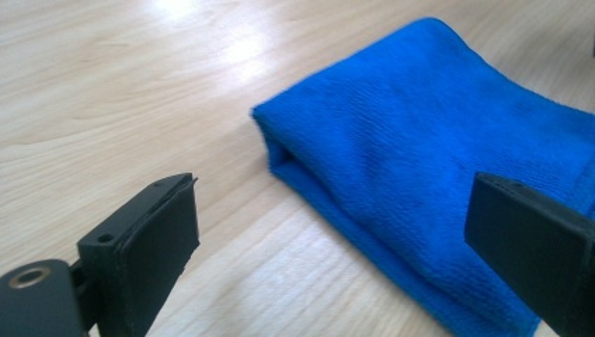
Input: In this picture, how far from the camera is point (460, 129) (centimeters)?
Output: 15.7 centimeters
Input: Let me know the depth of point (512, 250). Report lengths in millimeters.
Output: 75 millimeters
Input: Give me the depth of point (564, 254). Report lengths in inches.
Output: 2.5 inches
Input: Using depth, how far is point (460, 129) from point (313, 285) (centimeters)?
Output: 10.8 centimeters
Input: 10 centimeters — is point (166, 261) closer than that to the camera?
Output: yes
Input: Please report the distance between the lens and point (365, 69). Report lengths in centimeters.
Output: 15.7 centimeters
